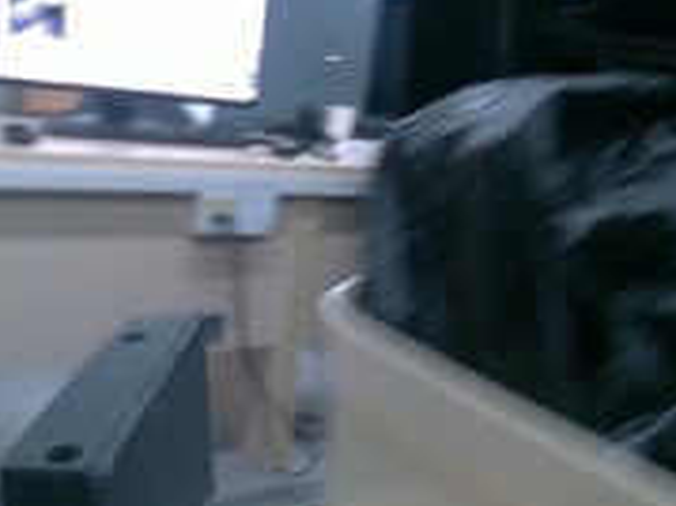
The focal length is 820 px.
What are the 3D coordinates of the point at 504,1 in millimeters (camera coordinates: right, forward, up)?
(306, 1527, 456)

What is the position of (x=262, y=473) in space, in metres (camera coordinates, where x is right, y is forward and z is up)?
(-0.176, 1.897, -0.520)

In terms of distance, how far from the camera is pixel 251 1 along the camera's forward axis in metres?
2.00

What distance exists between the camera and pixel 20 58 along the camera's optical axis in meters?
1.78

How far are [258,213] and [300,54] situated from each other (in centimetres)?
266.1

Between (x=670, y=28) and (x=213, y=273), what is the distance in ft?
3.22

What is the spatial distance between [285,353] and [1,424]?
0.72 meters

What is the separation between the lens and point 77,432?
0.07m

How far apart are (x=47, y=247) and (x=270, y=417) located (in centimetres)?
65.8

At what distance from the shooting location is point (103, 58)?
186.3cm

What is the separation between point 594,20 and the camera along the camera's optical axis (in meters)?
1.54

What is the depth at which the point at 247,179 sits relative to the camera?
1.68 meters

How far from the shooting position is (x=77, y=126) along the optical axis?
5.837ft

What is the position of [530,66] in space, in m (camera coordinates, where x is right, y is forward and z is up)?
(0.367, 1.572, 0.352)

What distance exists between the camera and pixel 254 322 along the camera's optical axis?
1.81 meters

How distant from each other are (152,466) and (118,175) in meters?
1.52

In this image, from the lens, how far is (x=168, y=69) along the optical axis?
76.40 inches
